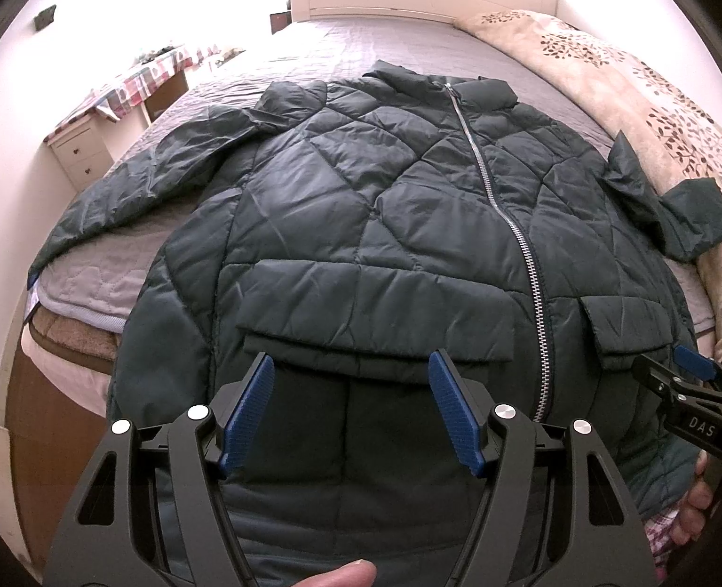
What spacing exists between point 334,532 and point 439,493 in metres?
0.063

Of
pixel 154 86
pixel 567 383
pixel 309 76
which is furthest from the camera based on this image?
pixel 154 86

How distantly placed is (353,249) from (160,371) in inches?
5.47

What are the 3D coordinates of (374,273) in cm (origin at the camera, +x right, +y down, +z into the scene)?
(0.7, -1.1, 15.6)

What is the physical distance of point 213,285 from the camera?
0.165m

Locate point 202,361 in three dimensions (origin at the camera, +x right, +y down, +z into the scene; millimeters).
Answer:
(-94, 41, 149)

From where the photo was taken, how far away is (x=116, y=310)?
0.601ft

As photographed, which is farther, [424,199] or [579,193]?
[579,193]

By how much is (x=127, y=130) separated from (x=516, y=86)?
1.662 meters

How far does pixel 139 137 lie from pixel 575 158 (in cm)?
76.3

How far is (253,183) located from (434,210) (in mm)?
142

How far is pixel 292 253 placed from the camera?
0.542ft

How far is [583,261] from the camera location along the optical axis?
0.589ft

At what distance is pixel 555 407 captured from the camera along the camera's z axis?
14.8 cm

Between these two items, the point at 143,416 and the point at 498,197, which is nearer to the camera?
the point at 143,416

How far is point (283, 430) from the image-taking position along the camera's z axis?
13.7cm

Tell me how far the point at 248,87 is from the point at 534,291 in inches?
23.16

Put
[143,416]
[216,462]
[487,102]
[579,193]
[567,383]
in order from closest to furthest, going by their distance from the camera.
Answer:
[216,462]
[143,416]
[567,383]
[579,193]
[487,102]

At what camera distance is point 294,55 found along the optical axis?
0.564 m

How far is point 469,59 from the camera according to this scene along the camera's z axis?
0.608 m

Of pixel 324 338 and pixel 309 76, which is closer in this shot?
pixel 324 338

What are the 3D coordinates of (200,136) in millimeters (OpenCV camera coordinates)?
(-184, -181, 257)

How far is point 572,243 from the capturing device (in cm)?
19.0
